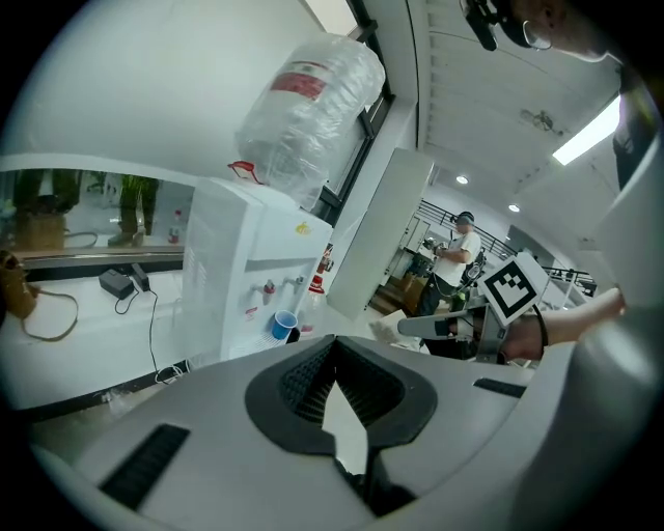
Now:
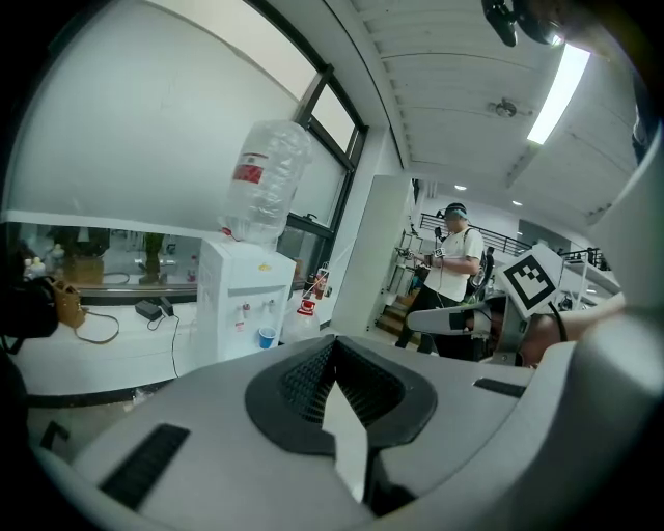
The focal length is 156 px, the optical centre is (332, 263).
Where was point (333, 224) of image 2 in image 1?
[342, 192]
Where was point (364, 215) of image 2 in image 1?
[379, 188]
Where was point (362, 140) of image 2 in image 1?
[386, 108]
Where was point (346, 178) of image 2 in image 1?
[363, 144]
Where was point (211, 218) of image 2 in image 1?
[206, 161]
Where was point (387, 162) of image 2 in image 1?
[408, 137]
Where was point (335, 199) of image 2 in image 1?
[349, 165]
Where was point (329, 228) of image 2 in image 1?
[337, 196]
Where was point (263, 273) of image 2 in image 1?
[298, 237]
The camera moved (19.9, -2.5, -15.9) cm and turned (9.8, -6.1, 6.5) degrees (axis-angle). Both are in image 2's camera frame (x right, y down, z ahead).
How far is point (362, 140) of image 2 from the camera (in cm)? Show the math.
Match in image 1: (386, 108)
Lens distortion: too large to triangulate
Depth by eye ≈ 172.6 cm
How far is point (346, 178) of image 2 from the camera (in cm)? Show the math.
Match in image 1: (363, 144)
Lens distortion: too large to triangulate
Depth by eye ≈ 175.8 cm
